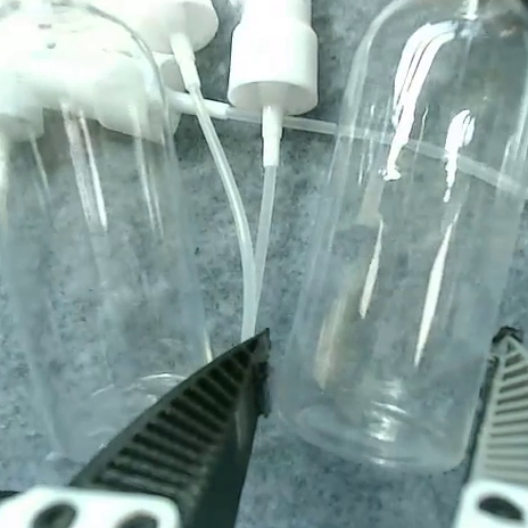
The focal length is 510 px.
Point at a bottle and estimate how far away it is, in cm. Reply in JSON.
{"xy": [380, 376], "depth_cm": 12.9}
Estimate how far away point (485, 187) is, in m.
0.131
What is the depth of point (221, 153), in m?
0.147
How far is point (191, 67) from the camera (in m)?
0.136
